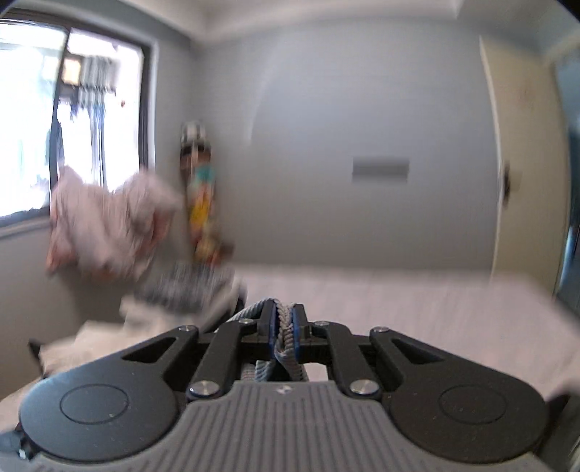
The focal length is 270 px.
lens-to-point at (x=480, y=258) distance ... 1.73 m
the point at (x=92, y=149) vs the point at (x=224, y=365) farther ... The point at (x=92, y=149)
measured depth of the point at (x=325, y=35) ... 1.80 m
